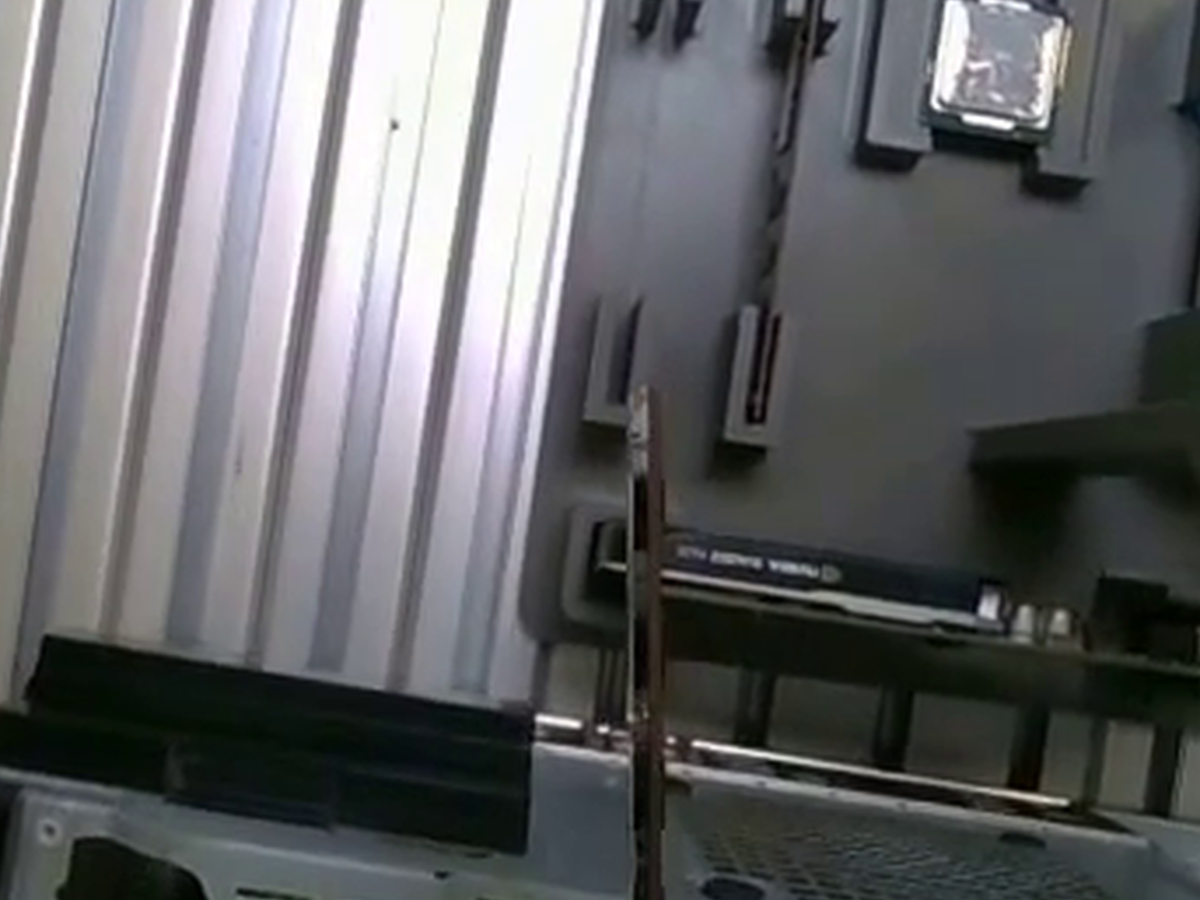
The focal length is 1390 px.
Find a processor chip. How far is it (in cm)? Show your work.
Location: (998, 57)
Endpoints: (932, 55), (1063, 76)
Span in the image = √((1063 − 932)² + (76 − 55)²) = 133 px
Actual span ≈ 3.6 cm
Depth = focal length × actual span / span in the image = 1390 × 3.6 / 133 = 37.6 cm
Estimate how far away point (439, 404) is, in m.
0.38
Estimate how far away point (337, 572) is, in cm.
37.8
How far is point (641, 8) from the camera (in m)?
0.36
